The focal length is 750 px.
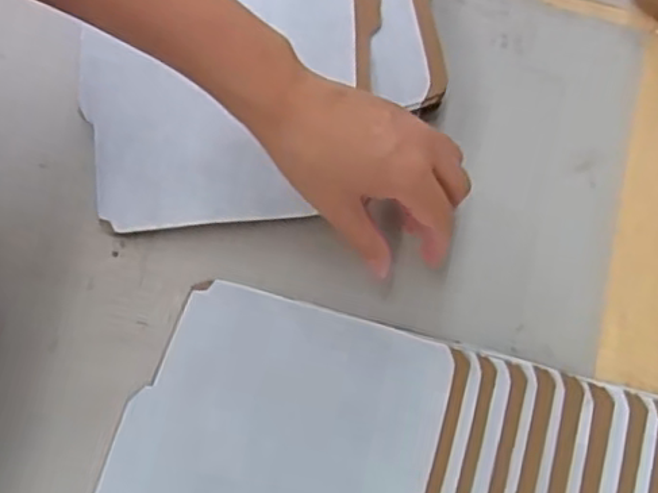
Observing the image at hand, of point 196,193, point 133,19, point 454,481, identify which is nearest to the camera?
point 133,19

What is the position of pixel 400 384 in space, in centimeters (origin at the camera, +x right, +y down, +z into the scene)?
(4.1, 7.9, 43.0)

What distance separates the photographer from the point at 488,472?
416 mm

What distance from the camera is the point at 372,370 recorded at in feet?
1.43

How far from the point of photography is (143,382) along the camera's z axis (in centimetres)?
45.0

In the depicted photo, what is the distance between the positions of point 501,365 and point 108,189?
0.26 m

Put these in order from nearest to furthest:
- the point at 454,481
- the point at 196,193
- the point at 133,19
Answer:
the point at 133,19, the point at 454,481, the point at 196,193

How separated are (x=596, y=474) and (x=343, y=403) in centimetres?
14.6

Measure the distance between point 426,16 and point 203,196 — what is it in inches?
7.05

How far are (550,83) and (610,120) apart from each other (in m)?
0.05

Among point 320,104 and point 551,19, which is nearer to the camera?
point 320,104

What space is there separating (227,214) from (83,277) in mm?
97

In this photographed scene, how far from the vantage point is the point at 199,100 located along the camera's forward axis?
1.553 ft

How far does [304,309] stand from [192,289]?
70mm

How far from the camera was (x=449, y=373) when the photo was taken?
1.398 feet

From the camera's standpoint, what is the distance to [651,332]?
0.44 m

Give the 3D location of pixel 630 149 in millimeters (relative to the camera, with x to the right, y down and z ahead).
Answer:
(193, -62, 470)

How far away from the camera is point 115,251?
477 mm

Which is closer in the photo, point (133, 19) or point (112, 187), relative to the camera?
point (133, 19)

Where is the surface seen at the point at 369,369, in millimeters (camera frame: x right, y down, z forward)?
(24, 71, 436)

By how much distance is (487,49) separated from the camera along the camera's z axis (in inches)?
19.70

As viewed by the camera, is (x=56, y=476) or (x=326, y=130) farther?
(x=56, y=476)

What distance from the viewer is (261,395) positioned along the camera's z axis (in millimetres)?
441
